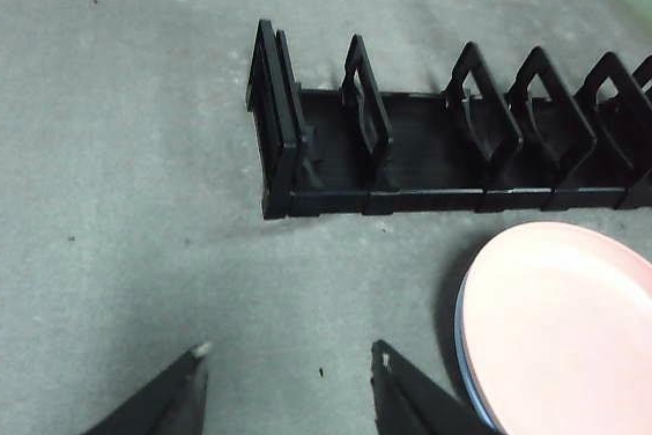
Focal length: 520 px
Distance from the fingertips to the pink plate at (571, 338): 31.0 cm.
